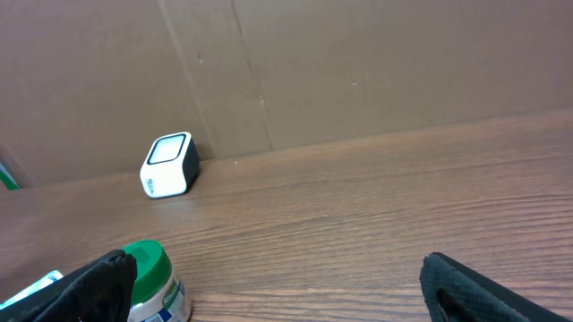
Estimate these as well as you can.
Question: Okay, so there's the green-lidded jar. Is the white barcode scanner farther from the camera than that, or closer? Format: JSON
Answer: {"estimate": "farther"}

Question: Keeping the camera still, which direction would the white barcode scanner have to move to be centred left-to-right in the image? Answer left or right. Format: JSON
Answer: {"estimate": "right"}

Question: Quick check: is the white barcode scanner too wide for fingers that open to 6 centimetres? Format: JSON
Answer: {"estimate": true}

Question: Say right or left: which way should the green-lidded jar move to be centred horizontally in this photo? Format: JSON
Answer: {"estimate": "right"}

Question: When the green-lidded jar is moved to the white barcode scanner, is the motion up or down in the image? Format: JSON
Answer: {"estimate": "up"}

